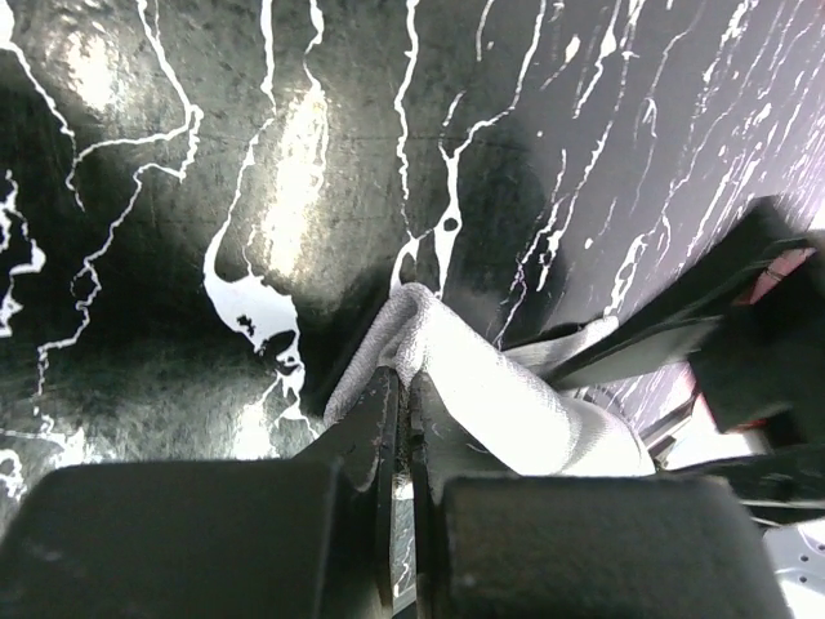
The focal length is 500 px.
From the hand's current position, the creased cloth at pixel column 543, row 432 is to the right.
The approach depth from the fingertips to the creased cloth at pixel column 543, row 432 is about 0.6 in.
